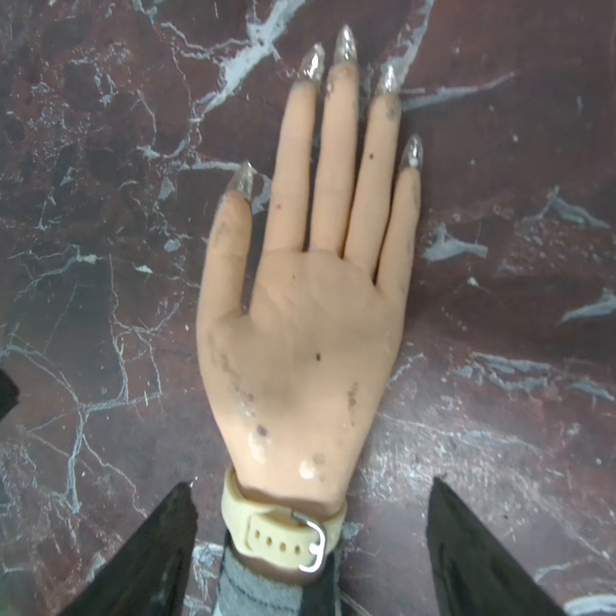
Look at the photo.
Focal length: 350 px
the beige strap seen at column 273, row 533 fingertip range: 53 millimetres
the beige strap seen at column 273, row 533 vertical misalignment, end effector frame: 47 millimetres down
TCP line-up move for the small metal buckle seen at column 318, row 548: 3 millimetres to the right / 53 millimetres down
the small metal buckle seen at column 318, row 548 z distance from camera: 135 millimetres
